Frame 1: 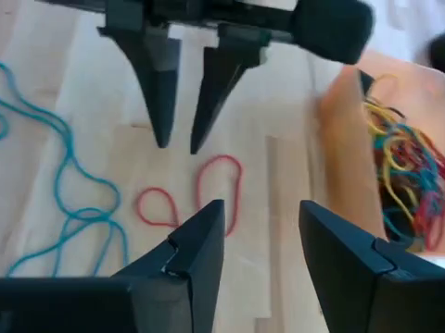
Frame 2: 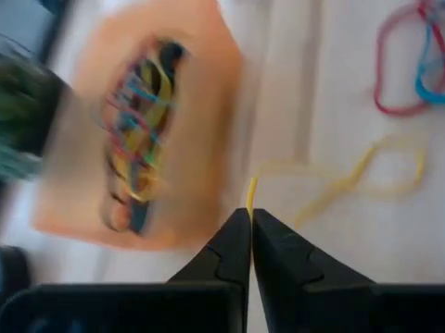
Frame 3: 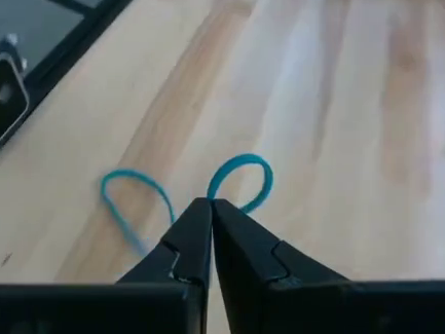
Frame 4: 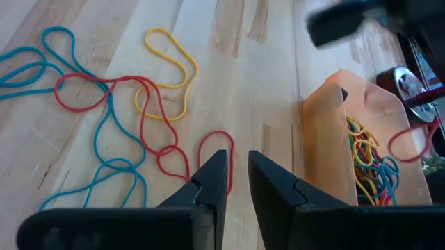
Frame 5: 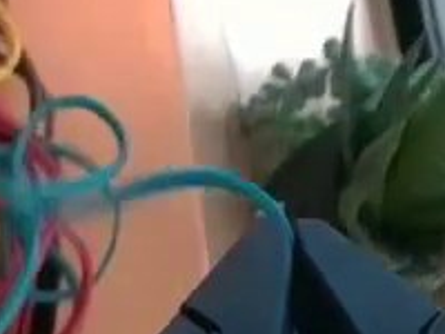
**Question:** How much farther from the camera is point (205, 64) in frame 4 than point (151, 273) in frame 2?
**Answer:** 4.0 cm.

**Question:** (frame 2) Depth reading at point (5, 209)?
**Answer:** 38.4 cm.

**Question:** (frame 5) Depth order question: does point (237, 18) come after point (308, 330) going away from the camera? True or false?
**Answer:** True.

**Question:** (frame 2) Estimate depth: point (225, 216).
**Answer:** 20.9 cm.

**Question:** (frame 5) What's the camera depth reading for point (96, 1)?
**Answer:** 20.3 cm.

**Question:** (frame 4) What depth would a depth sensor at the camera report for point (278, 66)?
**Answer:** 32.6 cm.

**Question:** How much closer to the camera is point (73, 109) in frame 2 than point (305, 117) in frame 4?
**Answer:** 5.2 cm.

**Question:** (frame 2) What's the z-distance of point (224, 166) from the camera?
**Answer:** 22.3 cm.

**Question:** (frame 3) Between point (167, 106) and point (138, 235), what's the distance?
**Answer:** 9.6 cm.

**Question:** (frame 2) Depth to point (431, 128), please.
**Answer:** 15.9 cm.

